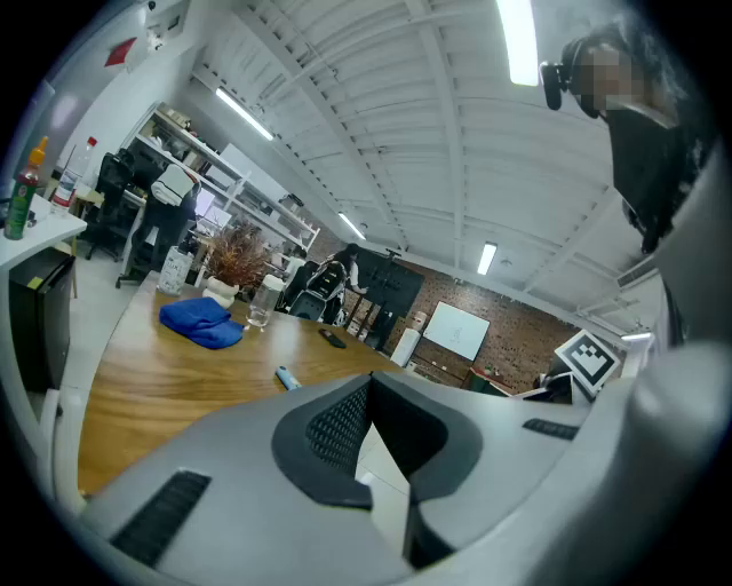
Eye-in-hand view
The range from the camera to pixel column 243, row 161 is 2346 millimeters.
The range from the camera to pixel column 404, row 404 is 75 millimeters.
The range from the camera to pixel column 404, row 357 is 3521 millimeters.
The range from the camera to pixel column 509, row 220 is 2024 millimeters.
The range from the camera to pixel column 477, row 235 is 2687 millimeters.
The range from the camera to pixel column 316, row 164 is 2745 millimeters.
